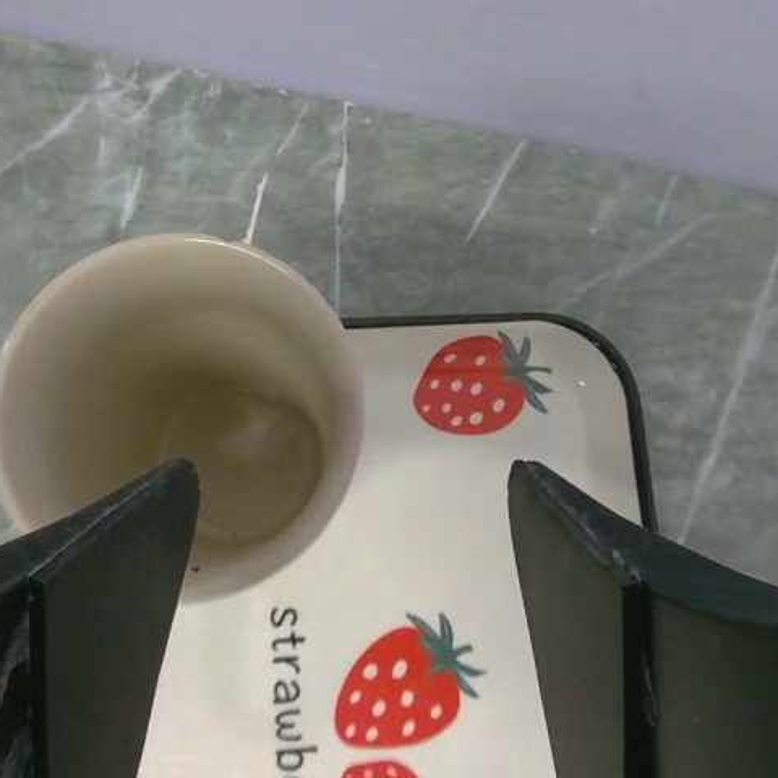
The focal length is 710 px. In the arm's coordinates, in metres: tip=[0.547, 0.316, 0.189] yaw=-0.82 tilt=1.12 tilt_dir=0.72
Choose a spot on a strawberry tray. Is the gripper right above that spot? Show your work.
Strawberry tray: at (349, 673)
Going straight down, the gripper lands at: (351, 487)
Error right in the image ~ -0.001 m
Error up in the image ~ -0.064 m
Image right, in the arm's axes = (cos(yaw), sin(yaw)) = (cos(-0.82), sin(-0.82)) = (0.682, -0.731)
Image up, in the arm's axes = (-sin(yaw), cos(yaw)) = (0.731, 0.682)
Move = error right * image right + error up * image up = -0.001 * (0.682, -0.731) + (-0.064) * (0.731, 0.682) = (-0.047, -0.043) m
Target = tip + move = (0.547, 0.316) + (-0.047, -0.043) = (0.500, 0.273) m
Distance to move = sqrt((-0.047)**2 + (-0.043)**2) = 0.064 m
Lined up (within 0.02 m)? 0.064 >= 0.02, so no
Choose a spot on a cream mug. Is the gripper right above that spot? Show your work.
Cream mug: at (177, 355)
Going straight down, the gripper lands at: (351, 487)
Error right in the image ~ -0.059 m
Error up in the image ~ 0.050 m
Image right, in the arm's axes = (cos(yaw), sin(yaw)) = (cos(-0.82), sin(-0.82)) = (0.682, -0.731)
Image up, in the arm's axes = (-sin(yaw), cos(yaw)) = (0.731, 0.682)
Move = error right * image right + error up * image up = -0.059 * (0.682, -0.731) + 0.050 * (0.731, 0.682) = (-0.004, 0.077) m
Target = tip + move = (0.547, 0.316) + (-0.004, 0.077) = (0.543, 0.393) m
Distance to move = sqrt((-0.004)**2 + 0.077**2) = 0.077 m
Lined up (within 0.02 m)? 0.077 >= 0.02, so no
